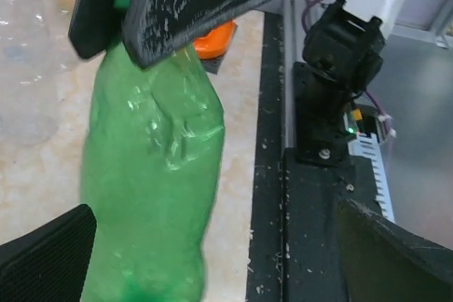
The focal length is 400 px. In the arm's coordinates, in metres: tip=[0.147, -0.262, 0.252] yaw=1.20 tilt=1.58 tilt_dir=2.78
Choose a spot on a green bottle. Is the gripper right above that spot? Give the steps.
Green bottle: at (153, 147)
Going straight down, the gripper lands at: (210, 232)
Error right in the picture ≈ -0.025 m
Error up in the picture ≈ 0.014 m
Picture right, in the arm's axes = (cos(yaw), sin(yaw)) = (cos(1.20), sin(1.20)) = (0.362, 0.932)
Picture up, in the arm's axes = (-sin(yaw), cos(yaw)) = (-0.932, 0.362)
Move = error right · picture right + error up · picture up = -0.025 · (0.362, 0.932) + 0.014 · (-0.932, 0.362) = (-0.022, -0.018) m
Target = tip + move = (0.147, -0.262) + (-0.022, -0.018) = (0.125, -0.280) m
Distance to move = √((-0.022)² + (-0.018)²) = 0.028 m
Lined up (within 0.02 m)? 0.028 ≥ 0.02, so no
